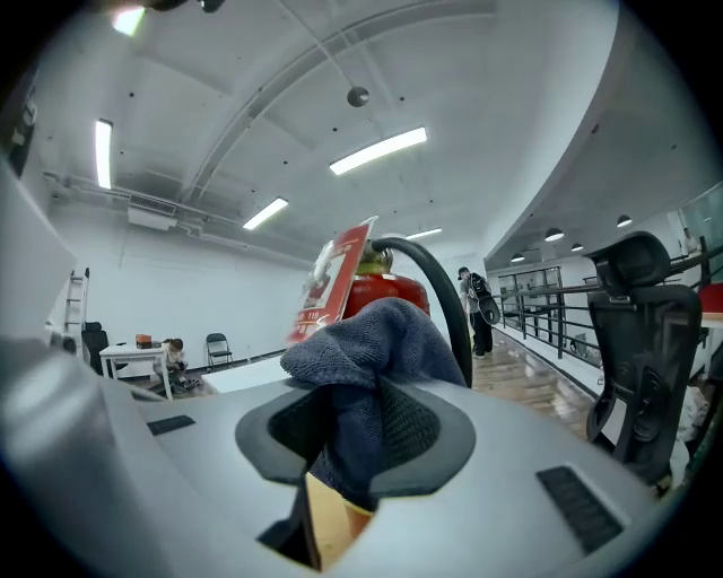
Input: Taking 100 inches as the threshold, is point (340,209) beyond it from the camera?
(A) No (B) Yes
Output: B
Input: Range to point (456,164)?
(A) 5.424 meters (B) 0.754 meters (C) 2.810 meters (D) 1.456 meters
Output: C
